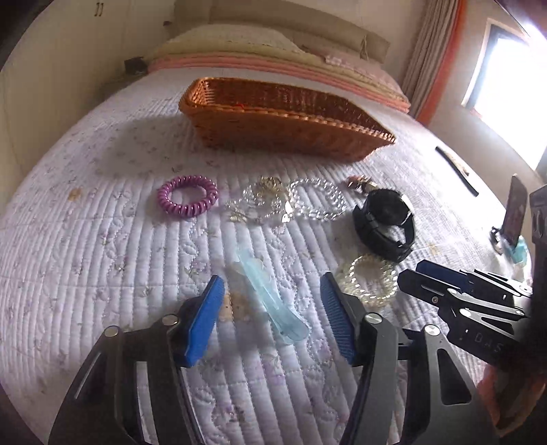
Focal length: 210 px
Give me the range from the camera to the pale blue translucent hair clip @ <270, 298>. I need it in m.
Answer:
about 0.131 m
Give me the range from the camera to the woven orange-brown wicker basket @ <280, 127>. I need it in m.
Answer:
about 0.213 m
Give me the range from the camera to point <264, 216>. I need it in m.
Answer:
about 0.182 m
